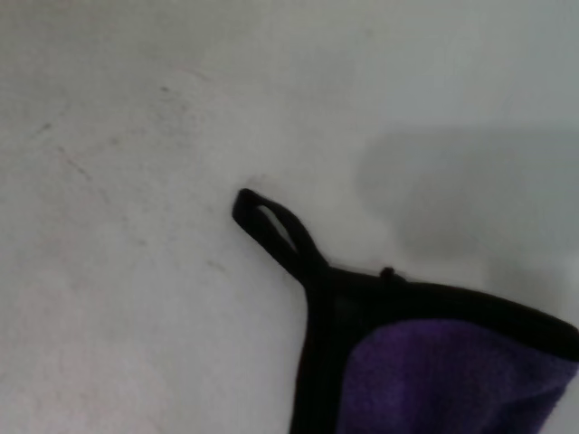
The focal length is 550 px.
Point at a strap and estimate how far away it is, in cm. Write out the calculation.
Location: (298, 255)
Endpoints: (238, 193), (319, 270)
Span in the image = sqrt((319 - 238)**2 + (270 - 193)**2) = 112 px
True span ~ 4.6 cm
Distance from the camera = focal length * true span / span in the image = 550 * 4.6 / 112 = 22.6 cm
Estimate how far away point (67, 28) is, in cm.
22.4
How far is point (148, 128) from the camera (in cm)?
22.3
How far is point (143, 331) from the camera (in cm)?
21.3
